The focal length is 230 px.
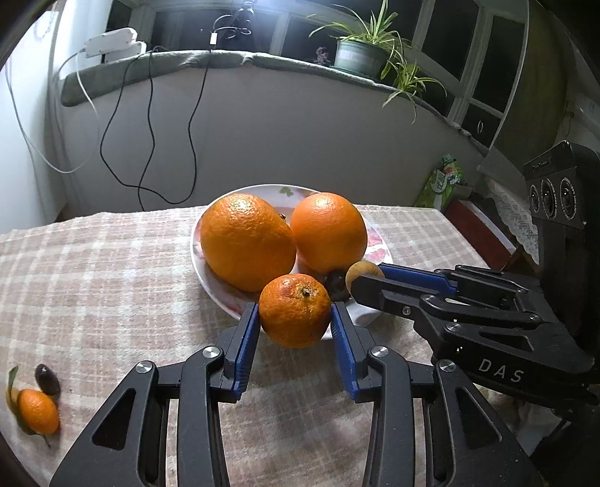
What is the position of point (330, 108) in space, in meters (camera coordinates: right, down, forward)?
(0.084, -0.340, 0.476)

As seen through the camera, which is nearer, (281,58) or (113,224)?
(113,224)

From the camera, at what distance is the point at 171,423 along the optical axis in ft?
0.323

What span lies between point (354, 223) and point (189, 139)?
1.384 ft

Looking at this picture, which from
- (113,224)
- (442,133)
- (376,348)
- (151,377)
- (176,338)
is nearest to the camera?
(151,377)

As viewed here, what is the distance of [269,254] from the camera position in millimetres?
142

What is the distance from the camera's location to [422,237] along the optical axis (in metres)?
0.315

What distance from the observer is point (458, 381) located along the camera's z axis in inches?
2.15

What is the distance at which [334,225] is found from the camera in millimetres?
172

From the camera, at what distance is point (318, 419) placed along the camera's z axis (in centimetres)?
12.3

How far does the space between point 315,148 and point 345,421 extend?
0.566 meters

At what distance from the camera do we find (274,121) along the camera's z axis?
463 millimetres

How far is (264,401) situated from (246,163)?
507 mm

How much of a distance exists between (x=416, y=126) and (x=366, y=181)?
0.837 ft

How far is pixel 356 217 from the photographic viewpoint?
180mm

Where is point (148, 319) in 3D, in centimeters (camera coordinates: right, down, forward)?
(-11.3, 5.4, 14.5)

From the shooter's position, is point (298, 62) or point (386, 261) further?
point (298, 62)

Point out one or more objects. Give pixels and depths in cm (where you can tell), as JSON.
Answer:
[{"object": "potted plant", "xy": [360, 56], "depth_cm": 42.9}, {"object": "dark fruit", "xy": [335, 280], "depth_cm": 17.5}, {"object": "floral plate", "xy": [379, 247], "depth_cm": 21.7}, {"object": "small leafy mandarin", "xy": [38, 410]}, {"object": "checked tablecloth", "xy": [113, 281], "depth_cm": 15.6}]
